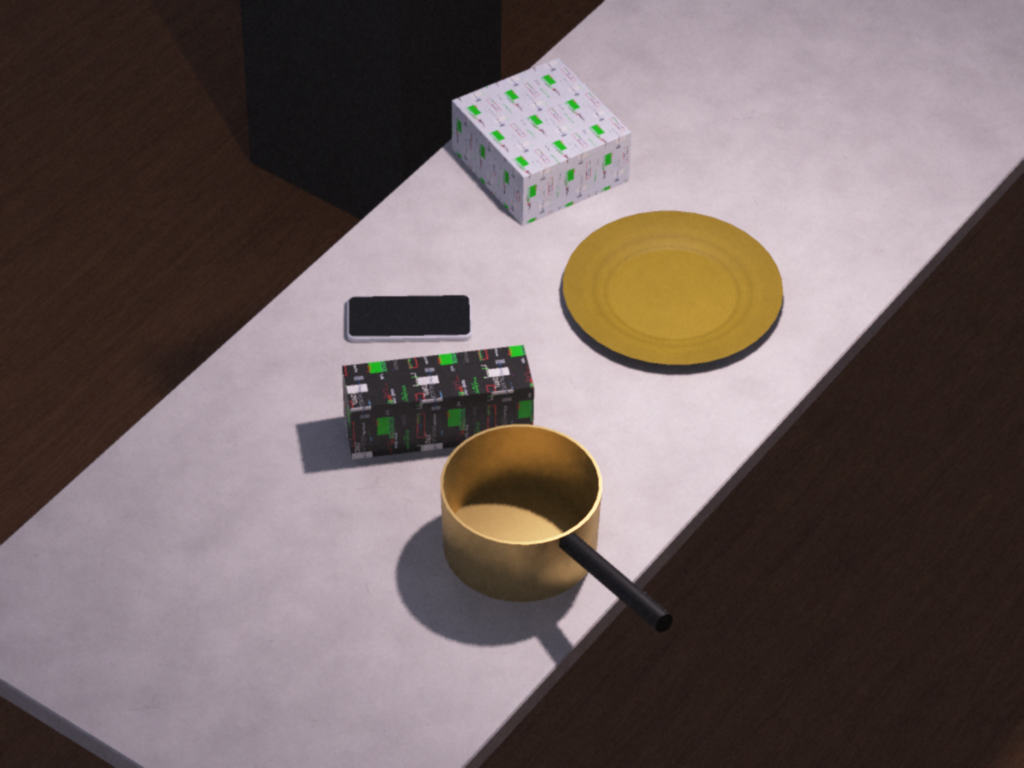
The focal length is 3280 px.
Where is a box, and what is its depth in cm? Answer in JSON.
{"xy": [434, 399], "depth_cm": 353.4}
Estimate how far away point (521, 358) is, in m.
3.58
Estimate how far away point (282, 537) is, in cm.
350.1
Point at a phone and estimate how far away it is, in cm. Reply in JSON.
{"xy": [409, 318], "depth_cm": 372.2}
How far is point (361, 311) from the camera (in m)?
3.73
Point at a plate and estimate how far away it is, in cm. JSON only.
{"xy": [672, 287], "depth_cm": 376.8}
